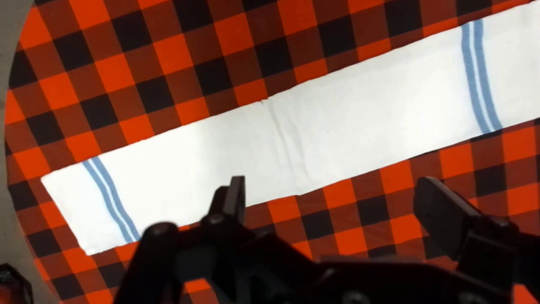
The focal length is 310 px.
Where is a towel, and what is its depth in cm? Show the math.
Position in the image: (449, 89)
Edges: (290, 89), (321, 186)
Span in the image = √((321 - 290)² + (186 - 89)²) = 102 px
Physical span ≈ 14.3 cm
Distance = focal length · physical span / span in the image = 310 · 14.3 / 102 = 43.5 cm
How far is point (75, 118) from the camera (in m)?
0.421
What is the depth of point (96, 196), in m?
0.453
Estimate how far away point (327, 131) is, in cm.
41.7
